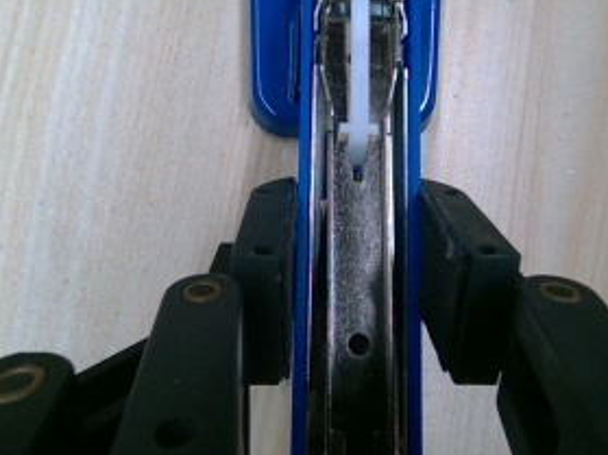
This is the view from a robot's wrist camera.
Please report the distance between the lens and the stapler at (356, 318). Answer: 8.3 cm
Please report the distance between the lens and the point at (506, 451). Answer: 12.5 cm
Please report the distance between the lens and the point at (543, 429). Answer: 6.4 cm
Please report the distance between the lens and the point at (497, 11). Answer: 13.6 cm
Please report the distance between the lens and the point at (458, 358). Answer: 7.6 cm
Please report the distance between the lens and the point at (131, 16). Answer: 13.0 cm
